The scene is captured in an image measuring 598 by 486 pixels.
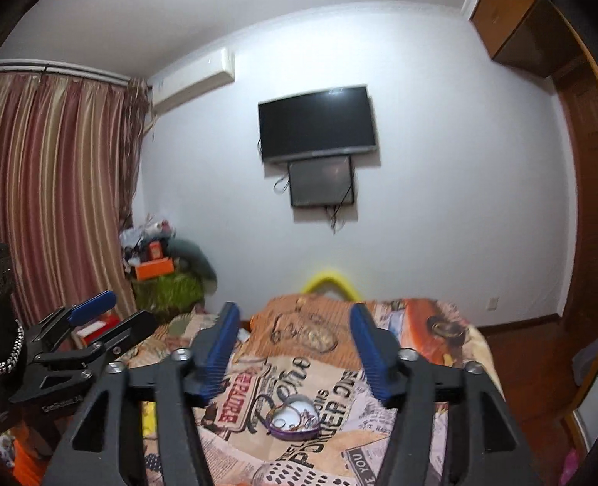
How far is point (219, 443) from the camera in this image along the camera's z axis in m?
0.287

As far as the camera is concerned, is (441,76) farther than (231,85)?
No

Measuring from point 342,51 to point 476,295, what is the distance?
1.922m

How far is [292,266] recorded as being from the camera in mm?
1630

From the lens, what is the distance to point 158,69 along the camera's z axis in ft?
5.040

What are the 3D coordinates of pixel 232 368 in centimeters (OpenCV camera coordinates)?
(-19.4, 36.7, 60.8)

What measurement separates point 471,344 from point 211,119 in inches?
81.55

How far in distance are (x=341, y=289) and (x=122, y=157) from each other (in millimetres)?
2164

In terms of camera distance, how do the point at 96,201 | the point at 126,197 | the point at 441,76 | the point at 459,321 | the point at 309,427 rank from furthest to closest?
the point at 126,197, the point at 96,201, the point at 441,76, the point at 459,321, the point at 309,427

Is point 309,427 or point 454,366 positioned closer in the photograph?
point 309,427

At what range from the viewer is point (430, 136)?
121.7 cm

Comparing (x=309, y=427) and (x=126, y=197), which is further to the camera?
(x=126, y=197)

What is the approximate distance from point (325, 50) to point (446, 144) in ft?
3.429

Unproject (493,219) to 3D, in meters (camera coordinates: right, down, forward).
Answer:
(1.276, -0.162, 1.174)

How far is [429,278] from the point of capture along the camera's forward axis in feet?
4.511

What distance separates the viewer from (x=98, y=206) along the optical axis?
53.76 inches

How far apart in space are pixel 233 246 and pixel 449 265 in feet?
5.036

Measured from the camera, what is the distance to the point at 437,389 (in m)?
0.061

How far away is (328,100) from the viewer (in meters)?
1.291

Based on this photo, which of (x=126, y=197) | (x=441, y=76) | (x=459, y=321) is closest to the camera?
(x=459, y=321)

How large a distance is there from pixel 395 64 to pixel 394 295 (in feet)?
5.139

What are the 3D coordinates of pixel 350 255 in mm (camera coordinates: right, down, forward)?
(327, 80, 1505)

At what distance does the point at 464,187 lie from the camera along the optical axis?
120.7 centimetres
